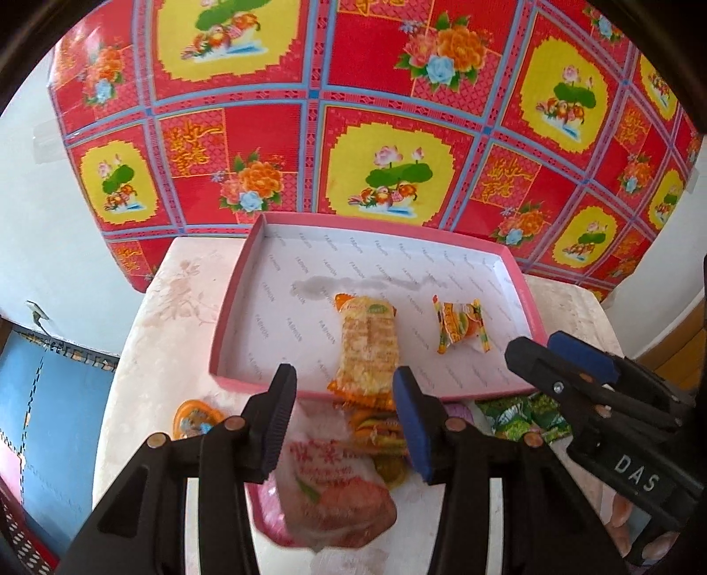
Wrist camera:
Check which of the surface at <217, 364> and the surface at <294, 450> is farther from the camera. Tell me briefly.
The surface at <217, 364> is further away.

How far does the long cracker pack at <367, 345> lie from the point of view of this shot? Tell me briefly.
17.9 cm from the camera.

Going by depth from the camera, is the surface at <370, 437> the nearer one relative to the surface at <439, 218>? Write 1 for yes and 0 for no.
1

What depth does the camera see the surface at <417, 442> at? Tell me briefly.
Depth: 7.6 cm.

Depth to the surface at <411, 234>, please. Tell me briefly.
I'd say 27.4 cm.

distance camera the surface at <325, 359>
Tell me briefly.
Its depth is about 20.4 cm.

What distance is there between the long cracker pack at <367, 345> and the surface at <325, 359>? Tell me briefly.
About 4.2 cm.

